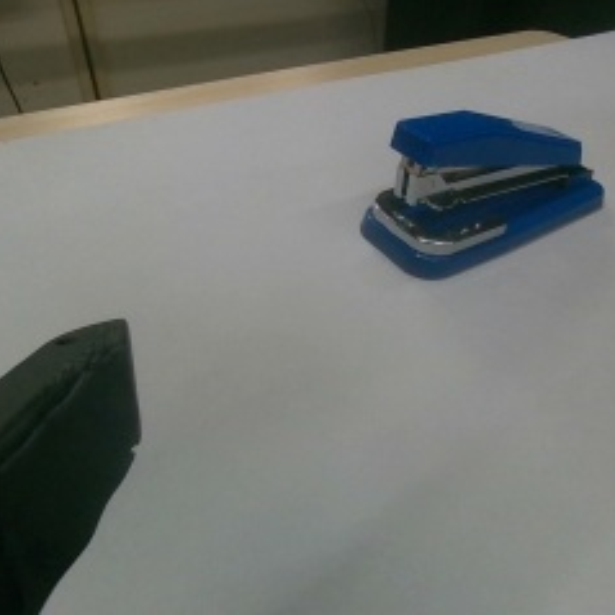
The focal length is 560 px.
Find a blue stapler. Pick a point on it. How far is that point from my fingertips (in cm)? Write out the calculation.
Where the fingertips would meet: at (383, 338), depth: about 11.2 cm
Blue stapler: at (497, 183), depth: about 26.8 cm
Forward = object depth - fingertip depth = 26.8 - 11.2 = 15.6 cm
Right of the fingertips: about 7.0 cm
Down from the fingertips: about -6.5 cm
Total distance = sqrt(forward^2 + right^2 + down^2) = sqrt(15.6^2 + 7.0^2 + (-6.5)^2) = 18.3 cm
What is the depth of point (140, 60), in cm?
139.1
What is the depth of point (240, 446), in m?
0.180
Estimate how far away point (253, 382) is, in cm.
20.0
